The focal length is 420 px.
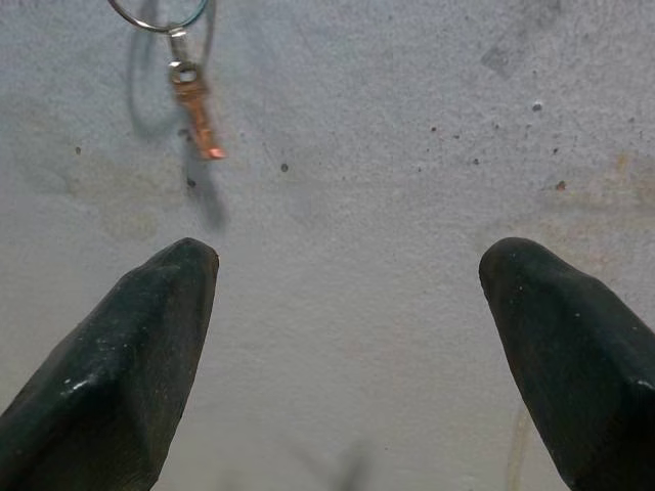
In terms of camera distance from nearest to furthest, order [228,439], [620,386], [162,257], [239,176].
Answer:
[620,386], [162,257], [239,176], [228,439]

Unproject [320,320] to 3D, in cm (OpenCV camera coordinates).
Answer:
(-0.2, 4.3, 21.8)

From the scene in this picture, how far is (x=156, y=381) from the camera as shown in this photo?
0.066 m

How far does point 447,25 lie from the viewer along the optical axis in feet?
0.445

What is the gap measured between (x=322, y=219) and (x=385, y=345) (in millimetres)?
76

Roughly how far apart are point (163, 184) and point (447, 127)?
13.3 cm

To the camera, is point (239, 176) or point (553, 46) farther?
point (239, 176)

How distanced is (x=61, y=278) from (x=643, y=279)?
0.302m

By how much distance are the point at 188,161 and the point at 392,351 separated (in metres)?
0.137

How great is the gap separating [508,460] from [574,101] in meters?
0.190

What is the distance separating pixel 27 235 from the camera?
0.802ft

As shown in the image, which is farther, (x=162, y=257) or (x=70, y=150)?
(x=70, y=150)

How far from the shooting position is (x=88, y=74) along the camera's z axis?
7.04 inches

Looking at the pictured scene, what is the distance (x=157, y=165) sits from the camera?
194 millimetres

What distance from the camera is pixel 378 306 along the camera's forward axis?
0.203m

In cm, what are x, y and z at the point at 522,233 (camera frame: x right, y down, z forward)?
(8.0, -0.2, 16.5)

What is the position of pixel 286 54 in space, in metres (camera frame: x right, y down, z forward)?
(-0.014, -0.068, 0.154)

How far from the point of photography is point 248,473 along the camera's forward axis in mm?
310

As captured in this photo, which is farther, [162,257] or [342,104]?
[342,104]

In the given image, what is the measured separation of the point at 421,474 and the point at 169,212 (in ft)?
0.708

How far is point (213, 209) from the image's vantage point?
0.200 m

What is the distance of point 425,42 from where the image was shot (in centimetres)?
14.0

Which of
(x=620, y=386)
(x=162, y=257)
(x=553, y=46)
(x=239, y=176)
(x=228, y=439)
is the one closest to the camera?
(x=620, y=386)
